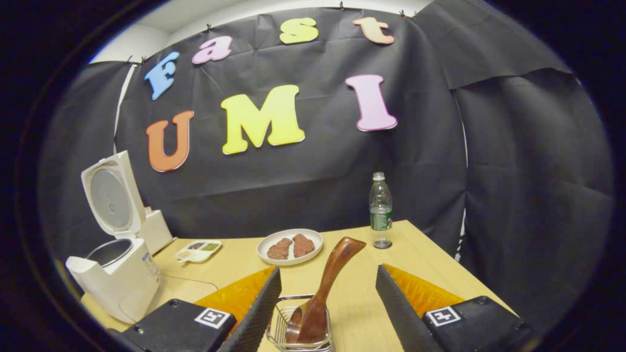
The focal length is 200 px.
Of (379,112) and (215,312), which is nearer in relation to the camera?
(215,312)

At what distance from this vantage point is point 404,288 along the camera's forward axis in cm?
9.1

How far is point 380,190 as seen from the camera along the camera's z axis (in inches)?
18.63

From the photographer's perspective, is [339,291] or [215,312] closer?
[215,312]

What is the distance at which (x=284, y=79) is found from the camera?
0.744 metres

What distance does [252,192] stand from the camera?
29.46 inches

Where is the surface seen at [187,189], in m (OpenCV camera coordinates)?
(-0.572, 0.053, 0.733)

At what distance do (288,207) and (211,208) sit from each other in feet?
1.145

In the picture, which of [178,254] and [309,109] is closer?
[178,254]

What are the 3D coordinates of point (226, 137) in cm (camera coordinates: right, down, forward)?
(-37.0, -19.3, 74.7)

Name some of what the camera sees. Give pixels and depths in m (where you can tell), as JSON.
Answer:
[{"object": "wooden table", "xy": [360, 346]}, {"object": "small compartment dish", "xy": [198, 250], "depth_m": 0.549}, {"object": "wire chopstick holder", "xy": [300, 338]}, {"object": "cooker", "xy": [114, 268]}, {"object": "wooden spoon", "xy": [337, 265]}, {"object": "water bottle", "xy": [380, 208]}]

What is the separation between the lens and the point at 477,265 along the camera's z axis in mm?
568

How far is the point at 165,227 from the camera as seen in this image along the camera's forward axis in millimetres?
637

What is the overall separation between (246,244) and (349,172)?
49.4cm

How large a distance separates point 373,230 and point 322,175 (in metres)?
0.326

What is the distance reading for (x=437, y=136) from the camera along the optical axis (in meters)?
0.699

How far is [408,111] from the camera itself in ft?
2.331

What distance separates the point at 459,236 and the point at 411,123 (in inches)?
27.48
